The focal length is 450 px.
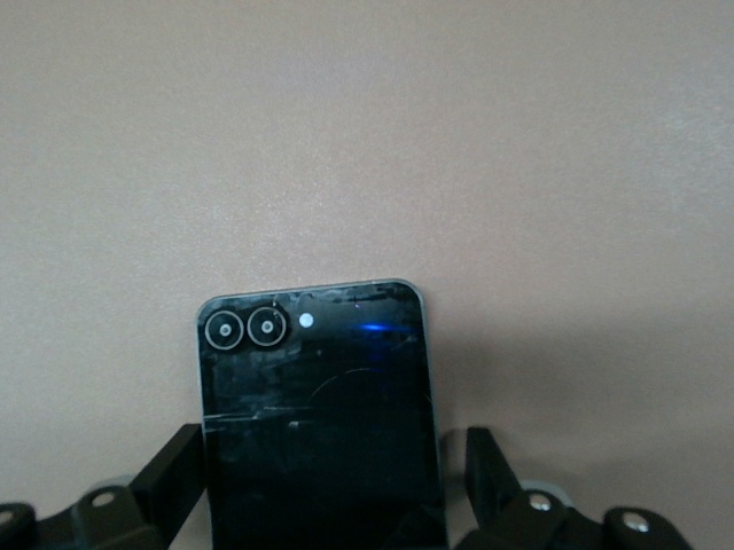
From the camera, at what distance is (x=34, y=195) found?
15.8cm

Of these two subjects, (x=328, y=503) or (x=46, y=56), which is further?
(x=46, y=56)

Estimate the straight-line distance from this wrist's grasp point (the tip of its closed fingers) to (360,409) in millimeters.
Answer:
34

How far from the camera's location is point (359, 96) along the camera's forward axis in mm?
154

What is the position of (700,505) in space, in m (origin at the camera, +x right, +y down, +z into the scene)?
(0.106, 0.073, 0.141)

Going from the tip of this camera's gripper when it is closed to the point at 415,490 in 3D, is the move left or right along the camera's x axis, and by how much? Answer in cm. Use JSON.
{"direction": "right", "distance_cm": 2.5}

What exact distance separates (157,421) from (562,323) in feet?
0.461

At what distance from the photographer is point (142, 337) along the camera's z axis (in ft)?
0.501

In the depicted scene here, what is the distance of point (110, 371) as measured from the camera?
0.153 meters

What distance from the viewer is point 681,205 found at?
0.147 metres

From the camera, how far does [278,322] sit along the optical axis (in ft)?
0.455

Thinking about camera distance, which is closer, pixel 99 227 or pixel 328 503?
pixel 328 503

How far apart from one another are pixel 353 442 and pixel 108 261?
4.15 inches

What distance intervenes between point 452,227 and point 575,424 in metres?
0.076

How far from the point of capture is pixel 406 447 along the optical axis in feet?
0.444

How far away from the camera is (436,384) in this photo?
14.7 cm

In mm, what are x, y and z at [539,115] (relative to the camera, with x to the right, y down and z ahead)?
(58, -55, 151)

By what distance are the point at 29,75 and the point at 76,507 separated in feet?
0.494

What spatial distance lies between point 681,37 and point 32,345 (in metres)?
0.249

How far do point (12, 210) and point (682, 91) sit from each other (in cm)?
23.8

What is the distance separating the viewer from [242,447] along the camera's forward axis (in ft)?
0.450

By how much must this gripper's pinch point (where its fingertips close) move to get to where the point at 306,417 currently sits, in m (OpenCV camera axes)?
(-0.009, -0.016, -0.027)

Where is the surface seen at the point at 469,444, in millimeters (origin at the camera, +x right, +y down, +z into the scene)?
(31, 53, 139)
